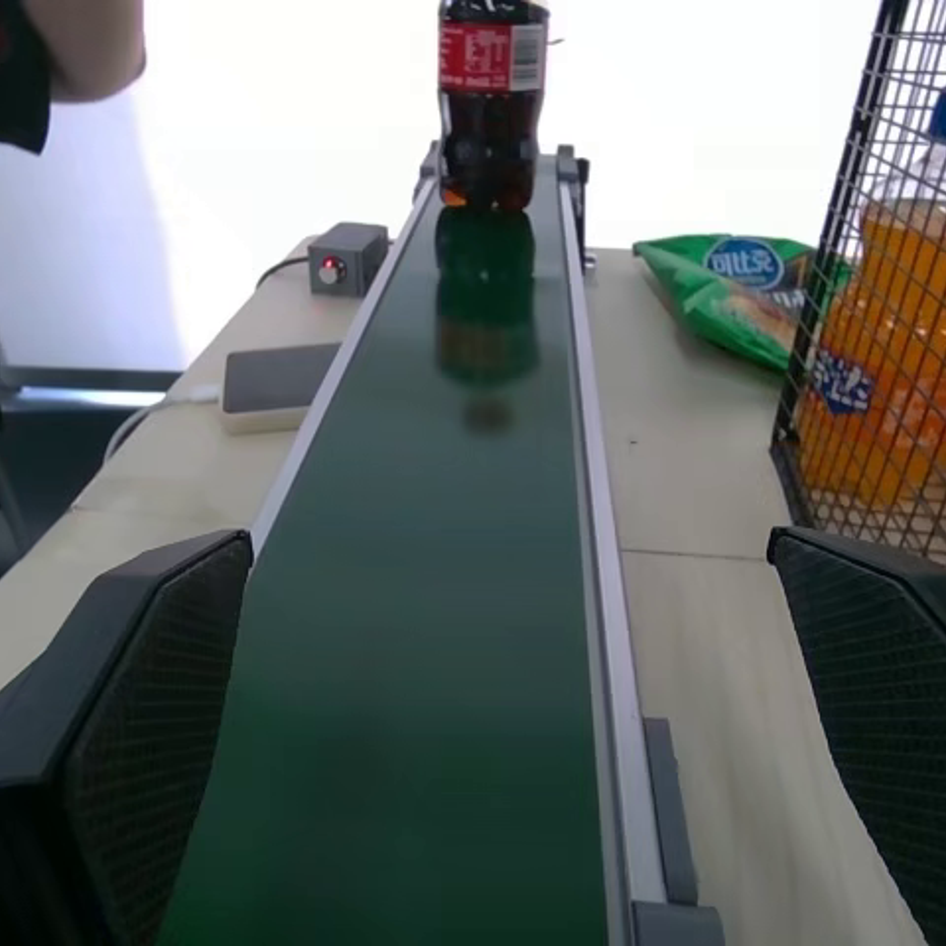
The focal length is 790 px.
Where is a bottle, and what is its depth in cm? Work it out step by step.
Pixel: (491, 58)
Endpoints: (442, 106), (540, 106)
Size in pixels = 540 - 442 = 98 px
True size: about 5.6 cm
Distance = focal length * true size / size in pixels = 790 * 5.6 / 98 = 45.1 cm
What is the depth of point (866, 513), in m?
0.31
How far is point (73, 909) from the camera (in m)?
0.06
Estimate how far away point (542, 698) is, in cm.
16.1
